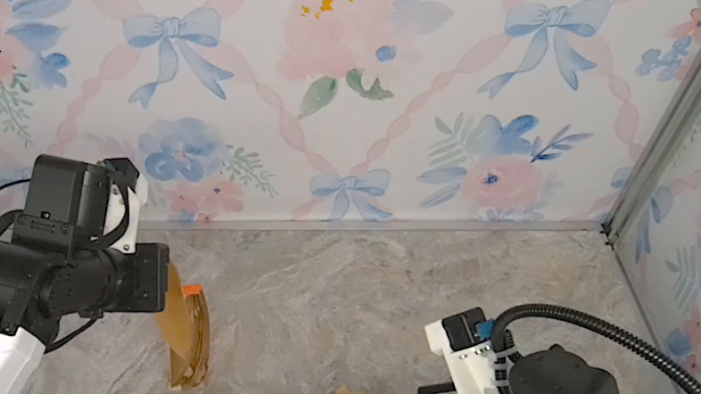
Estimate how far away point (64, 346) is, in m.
0.60
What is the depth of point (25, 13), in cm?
96.9
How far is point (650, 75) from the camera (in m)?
1.06
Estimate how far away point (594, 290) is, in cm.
116.1
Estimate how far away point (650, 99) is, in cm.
108.2
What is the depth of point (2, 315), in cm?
45.1
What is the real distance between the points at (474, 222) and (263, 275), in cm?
44.1
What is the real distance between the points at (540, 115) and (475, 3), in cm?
25.0
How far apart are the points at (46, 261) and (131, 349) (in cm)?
61.9
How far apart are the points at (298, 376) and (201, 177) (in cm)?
41.1
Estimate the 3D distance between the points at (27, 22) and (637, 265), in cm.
113.4
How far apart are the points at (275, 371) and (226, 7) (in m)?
0.55
